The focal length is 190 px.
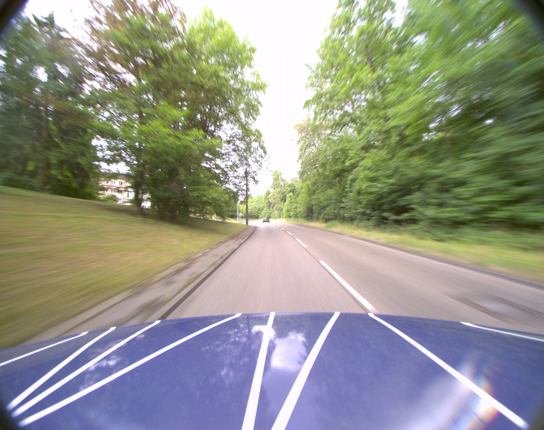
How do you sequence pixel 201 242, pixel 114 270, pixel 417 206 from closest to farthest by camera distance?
pixel 114 270 → pixel 417 206 → pixel 201 242

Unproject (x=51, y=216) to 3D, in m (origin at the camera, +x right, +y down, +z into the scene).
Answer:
(-8.50, -0.04, 7.32)

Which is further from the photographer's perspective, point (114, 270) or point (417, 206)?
point (417, 206)

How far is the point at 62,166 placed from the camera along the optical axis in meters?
18.0

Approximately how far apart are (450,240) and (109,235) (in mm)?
12491

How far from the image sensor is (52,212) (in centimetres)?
775

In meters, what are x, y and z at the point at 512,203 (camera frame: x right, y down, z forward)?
(6.55, -0.36, 5.23)

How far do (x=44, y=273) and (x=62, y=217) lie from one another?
5.35 metres

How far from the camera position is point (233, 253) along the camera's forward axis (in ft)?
27.8

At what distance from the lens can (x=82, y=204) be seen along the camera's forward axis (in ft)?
36.2

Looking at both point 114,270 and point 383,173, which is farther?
point 383,173

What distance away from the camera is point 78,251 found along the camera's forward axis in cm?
523

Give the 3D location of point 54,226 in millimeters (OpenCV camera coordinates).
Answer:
(-7263, 321, 6349)

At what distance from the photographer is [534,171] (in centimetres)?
451

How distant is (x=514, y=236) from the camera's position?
214 inches

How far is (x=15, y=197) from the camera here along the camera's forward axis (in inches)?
321

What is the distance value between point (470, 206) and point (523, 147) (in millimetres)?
2875

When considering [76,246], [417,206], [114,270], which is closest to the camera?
[114,270]

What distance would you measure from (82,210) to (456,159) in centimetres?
1689

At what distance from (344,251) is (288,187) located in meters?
44.4

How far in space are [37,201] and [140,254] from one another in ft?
23.5

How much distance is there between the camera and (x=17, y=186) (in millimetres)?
16149
